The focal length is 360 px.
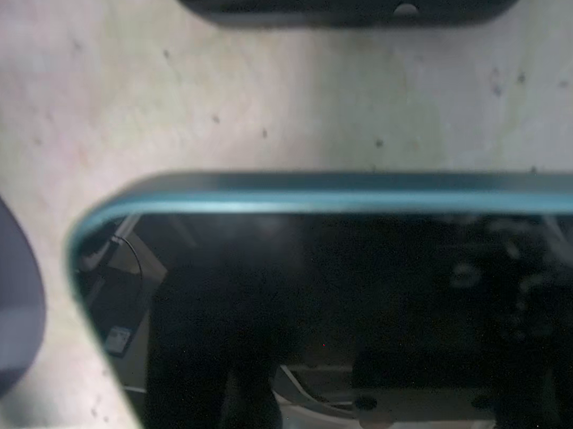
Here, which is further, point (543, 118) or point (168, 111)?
point (168, 111)

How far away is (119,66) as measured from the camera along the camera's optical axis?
8.9cm

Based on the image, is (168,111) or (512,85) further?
(168,111)

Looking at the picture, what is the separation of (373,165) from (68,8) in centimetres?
6.9

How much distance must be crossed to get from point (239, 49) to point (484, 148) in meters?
0.06

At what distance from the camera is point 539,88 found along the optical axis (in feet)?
0.22

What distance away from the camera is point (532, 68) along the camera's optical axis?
0.07 meters

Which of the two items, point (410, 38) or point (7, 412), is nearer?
point (410, 38)

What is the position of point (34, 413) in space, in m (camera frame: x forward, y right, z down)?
(0.114, -0.064, 0.050)

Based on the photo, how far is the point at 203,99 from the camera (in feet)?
0.28

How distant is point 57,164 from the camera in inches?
3.83

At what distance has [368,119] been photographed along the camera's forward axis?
7.7 centimetres

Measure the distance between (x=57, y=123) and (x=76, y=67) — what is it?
12 mm

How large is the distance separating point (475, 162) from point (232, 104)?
0.05 m

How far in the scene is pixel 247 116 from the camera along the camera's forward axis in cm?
8.4

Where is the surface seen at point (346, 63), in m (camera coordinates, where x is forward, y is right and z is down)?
(0.076, 0.013, -0.030)

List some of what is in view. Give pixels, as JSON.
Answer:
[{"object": "teal-edged phone", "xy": [387, 261]}]

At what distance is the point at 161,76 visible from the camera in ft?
0.29
